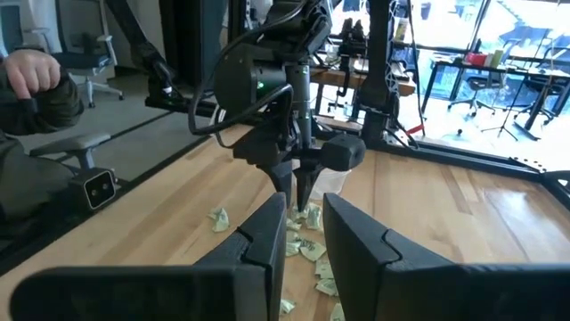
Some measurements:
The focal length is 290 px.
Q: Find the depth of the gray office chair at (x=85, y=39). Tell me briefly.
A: About 3494 mm.
